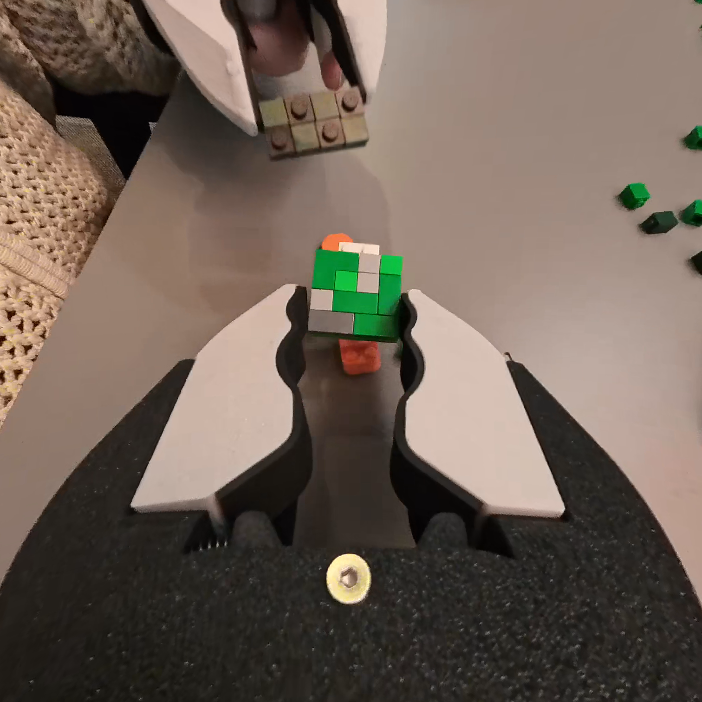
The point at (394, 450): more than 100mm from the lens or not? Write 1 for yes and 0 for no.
0
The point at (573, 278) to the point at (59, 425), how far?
approx. 239mm
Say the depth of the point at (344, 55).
approx. 111mm
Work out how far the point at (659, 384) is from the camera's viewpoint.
approx. 161mm
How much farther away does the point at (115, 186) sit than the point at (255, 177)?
approx. 81mm
